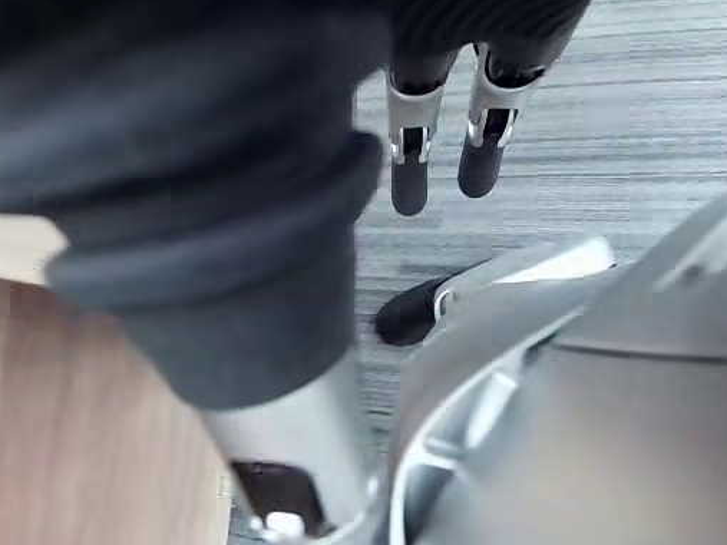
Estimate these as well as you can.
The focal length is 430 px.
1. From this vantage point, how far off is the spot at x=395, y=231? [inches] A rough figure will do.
Maybe 23 in.
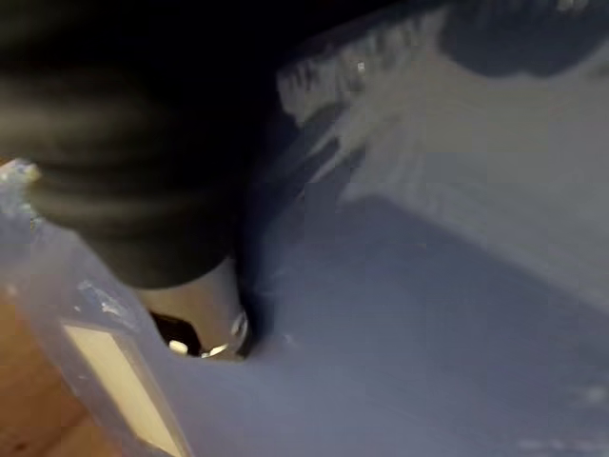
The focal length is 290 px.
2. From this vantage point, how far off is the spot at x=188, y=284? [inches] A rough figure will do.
Maybe 3 in.
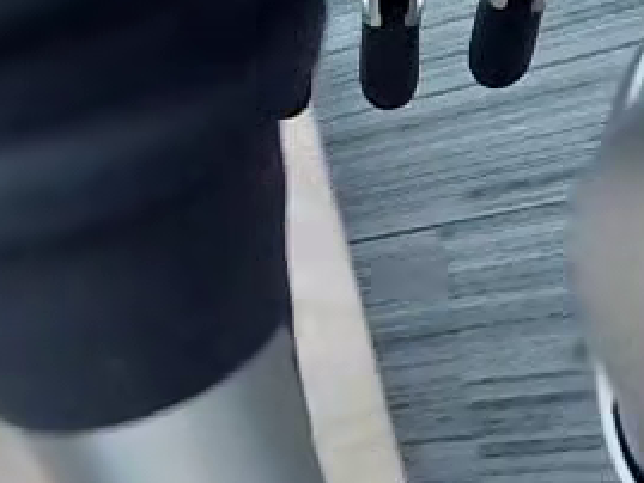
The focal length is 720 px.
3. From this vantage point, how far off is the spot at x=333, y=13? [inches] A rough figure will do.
Maybe 26 in.
